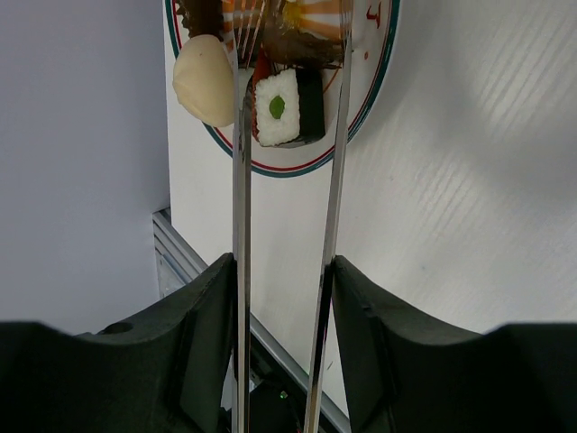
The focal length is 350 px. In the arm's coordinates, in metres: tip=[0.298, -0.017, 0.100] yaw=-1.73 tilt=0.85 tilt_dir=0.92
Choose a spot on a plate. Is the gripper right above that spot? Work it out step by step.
Plate: at (375, 20)
Where the gripper would land: (397, 200)
Error right in the picture ~ -0.019 m
Error up in the picture ~ 0.093 m
Picture right, in the arm's axes = (cos(yaw), sin(yaw)) = (cos(-1.73), sin(-1.73)) = (-0.159, -0.987)
Picture up, in the arm's axes = (-sin(yaw), cos(yaw)) = (0.987, -0.159)
Move = error right * picture right + error up * picture up = -0.019 * (-0.159, -0.987) + 0.093 * (0.987, -0.159) = (0.095, 0.004) m
New position = tip + move = (0.298, -0.017) + (0.095, 0.004) = (0.393, -0.013) m
Length of the move = sqrt(0.095**2 + 0.004**2) = 0.095 m
Lined up (within 0.02 m)? 0.095 >= 0.02, so no
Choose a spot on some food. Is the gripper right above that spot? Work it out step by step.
Food: at (203, 80)
Where the gripper would land: (397, 200)
Error right in the picture ~ -0.117 m
Error up in the picture ~ 0.059 m
Picture right, in the arm's axes = (cos(yaw), sin(yaw)) = (cos(-1.73), sin(-1.73)) = (-0.159, -0.987)
Picture up, in the arm's axes = (-sin(yaw), cos(yaw)) = (0.987, -0.159)
Move = error right * picture right + error up * picture up = -0.117 * (-0.159, -0.987) + 0.059 * (0.987, -0.159) = (0.077, 0.106) m
New position = tip + move = (0.298, -0.017) + (0.077, 0.106) = (0.375, 0.089) m
Length of the move = sqrt(0.077**2 + 0.106**2) = 0.131 m
Lined up (within 0.02 m)? 0.131 >= 0.02, so no
